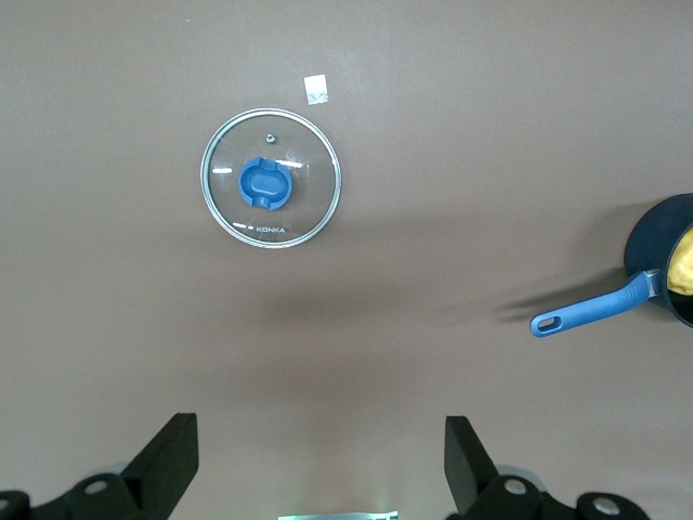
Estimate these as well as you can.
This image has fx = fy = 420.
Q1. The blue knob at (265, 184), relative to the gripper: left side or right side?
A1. left

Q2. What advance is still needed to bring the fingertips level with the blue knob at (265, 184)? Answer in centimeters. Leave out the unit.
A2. 33.5

